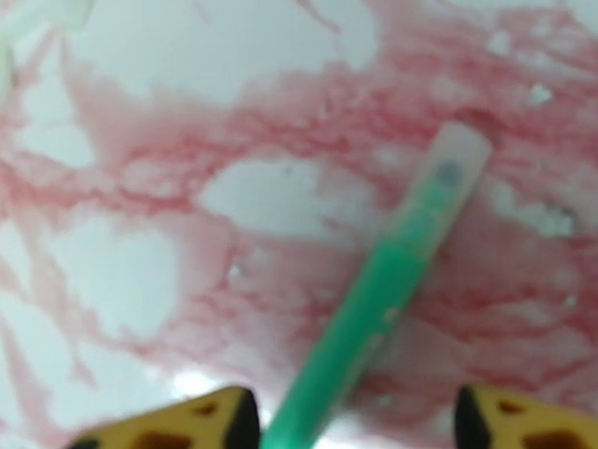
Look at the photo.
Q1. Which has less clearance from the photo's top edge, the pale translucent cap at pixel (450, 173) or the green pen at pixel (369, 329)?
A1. the pale translucent cap

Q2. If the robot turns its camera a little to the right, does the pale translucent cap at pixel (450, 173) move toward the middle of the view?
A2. yes

